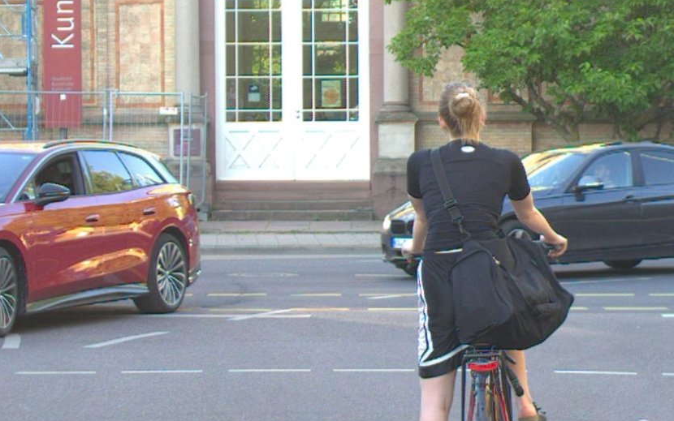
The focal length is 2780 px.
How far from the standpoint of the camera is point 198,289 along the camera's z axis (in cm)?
2448

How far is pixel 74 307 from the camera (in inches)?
888

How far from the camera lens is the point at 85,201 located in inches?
888

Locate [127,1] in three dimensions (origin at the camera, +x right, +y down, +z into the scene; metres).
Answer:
(-3.58, -3.55, 47.60)

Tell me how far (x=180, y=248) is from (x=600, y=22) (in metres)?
19.4

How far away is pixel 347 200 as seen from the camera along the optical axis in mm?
47129

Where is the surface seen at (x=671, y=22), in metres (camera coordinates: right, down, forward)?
(5.06, -2.84, 42.08)

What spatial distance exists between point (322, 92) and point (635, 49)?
6232 millimetres

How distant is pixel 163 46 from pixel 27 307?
26236mm

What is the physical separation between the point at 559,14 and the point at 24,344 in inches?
886

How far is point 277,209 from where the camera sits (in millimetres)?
46952

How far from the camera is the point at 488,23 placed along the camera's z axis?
142 feet

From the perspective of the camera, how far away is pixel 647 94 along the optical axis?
140 feet

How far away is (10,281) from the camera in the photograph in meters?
21.7

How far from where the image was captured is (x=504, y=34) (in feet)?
156

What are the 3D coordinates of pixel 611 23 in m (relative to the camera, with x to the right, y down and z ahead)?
(4.26, -2.88, 43.11)
